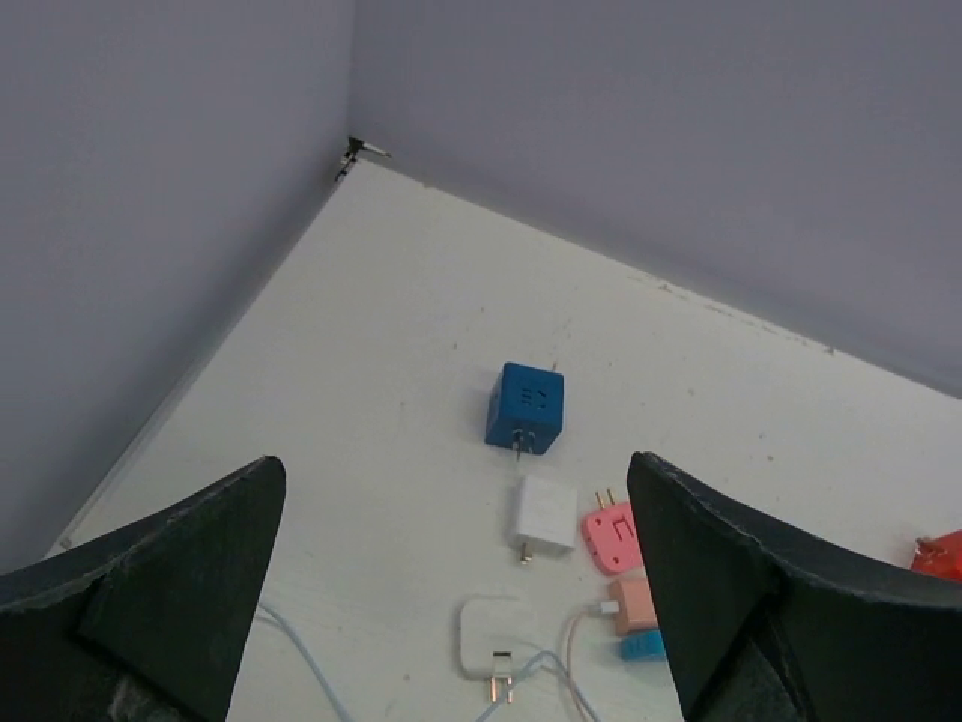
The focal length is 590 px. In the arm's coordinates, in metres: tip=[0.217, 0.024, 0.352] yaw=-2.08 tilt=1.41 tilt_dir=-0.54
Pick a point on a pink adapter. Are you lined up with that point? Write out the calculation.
Pink adapter: at (609, 533)
Where the gripper would land, going straight down: (369, 645)
Offset right in the picture ≈ 0.200 m
Offset up in the picture ≈ 0.096 m
Picture right, in the arm's axes = (cos(yaw), sin(yaw)) = (cos(-2.08), sin(-2.08)) = (-0.487, -0.873)
Picture up, in the arm's axes = (-sin(yaw), cos(yaw)) = (0.873, -0.487)
Move = offset right * picture right + offset up * picture up = 0.200 * (-0.487, -0.873) + 0.096 * (0.873, -0.487) = (-0.014, -0.221) m
Goal = tip + move = (0.217, 0.024) + (-0.014, -0.221) = (0.203, -0.197) m
Distance to move = sqrt((-0.014)^2 + (-0.221)^2) = 0.221 m
Lined up (within 0.02 m)? 0.221 >= 0.02, so no
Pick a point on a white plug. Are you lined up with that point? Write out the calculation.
White plug: at (546, 515)
Where the gripper would land, going straight down: (369, 645)
Offset right in the picture ≈ 0.136 m
Offset up in the picture ≈ 0.102 m
Picture right, in the arm's axes = (cos(yaw), sin(yaw)) = (cos(-2.08), sin(-2.08)) = (-0.487, -0.873)
Picture up, in the arm's axes = (-sin(yaw), cos(yaw)) = (0.873, -0.487)
Move = offset right * picture right + offset up * picture up = 0.136 * (-0.487, -0.873) + 0.102 * (0.873, -0.487) = (0.023, -0.168) m
Goal = tip + move = (0.217, 0.024) + (0.023, -0.168) = (0.240, -0.144) m
Distance to move = sqrt(0.023^2 + (-0.168)^2) = 0.170 m
Lined up (within 0.02 m)? 0.170 >= 0.02, so no
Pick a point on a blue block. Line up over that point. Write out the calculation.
Blue block: at (526, 406)
Where the gripper would land, going straight down: (369, 645)
Offset right in the picture ≈ 0.115 m
Offset up in the picture ≈ 0.191 m
Picture right, in the arm's axes = (cos(yaw), sin(yaw)) = (cos(-2.08), sin(-2.08)) = (-0.487, -0.873)
Picture up, in the arm's axes = (-sin(yaw), cos(yaw)) = (0.873, -0.487)
Move = offset right * picture right + offset up * picture up = 0.115 * (-0.487, -0.873) + 0.191 * (0.873, -0.487) = (0.111, -0.193) m
Goal = tip + move = (0.217, 0.024) + (0.111, -0.193) = (0.328, -0.169) m
Distance to move = sqrt(0.111^2 + (-0.193)^2) = 0.223 m
Lined up before the move (within 0.02 m)? 0.223 >= 0.02, so no
